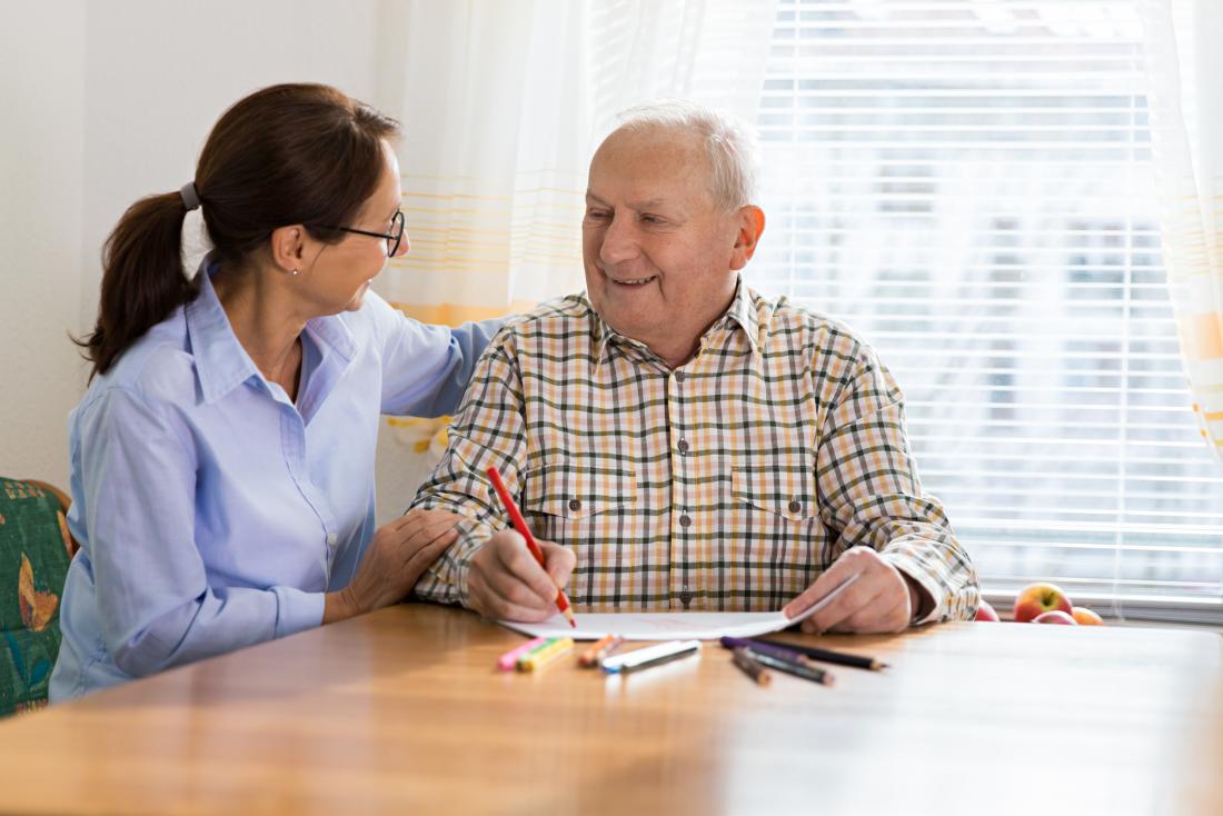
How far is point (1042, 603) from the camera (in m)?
2.395
